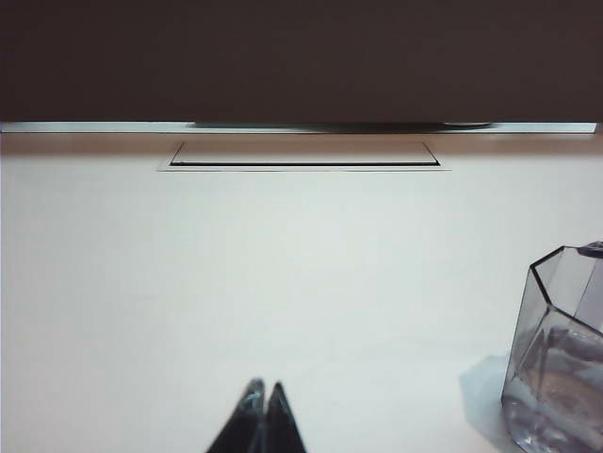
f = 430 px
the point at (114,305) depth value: 34 centimetres
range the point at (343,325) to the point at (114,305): 18 centimetres
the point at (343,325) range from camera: 33 centimetres
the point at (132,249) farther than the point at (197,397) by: 14 centimetres
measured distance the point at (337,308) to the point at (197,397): 13 centimetres
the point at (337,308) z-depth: 34 centimetres
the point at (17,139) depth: 68 centimetres
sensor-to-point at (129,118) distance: 68 centimetres
